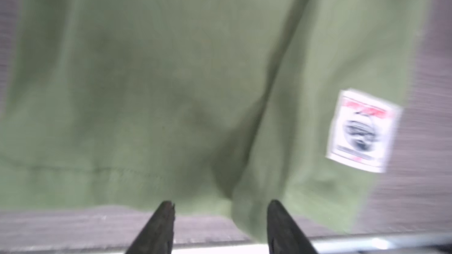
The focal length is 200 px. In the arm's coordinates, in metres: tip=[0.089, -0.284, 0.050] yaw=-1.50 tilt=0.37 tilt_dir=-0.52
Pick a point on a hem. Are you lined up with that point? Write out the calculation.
Hem: at (77, 172)
Where the gripper would land: (200, 170)
Offset right in the picture ~ -0.074 m
Offset up in the picture ~ 0.005 m
Picture right, in the arm's axes = (cos(yaw), sin(yaw)) = (cos(-1.50), sin(-1.50)) = (0.071, -0.997)
Picture up, in the arm's axes = (-sin(yaw), cos(yaw)) = (0.997, 0.071)
Move = offset right * picture right + offset up * picture up = -0.074 * (0.071, -0.997) + 0.005 * (0.997, 0.071) = (0.000, 0.074) m
Goal = tip + move = (0.089, -0.284) + (0.000, 0.074) = (0.089, -0.210) m
Distance to move = sqrt(0.000**2 + 0.074**2) = 0.074 m
Lined up (within 0.02 m)? 0.074 >= 0.02, so no
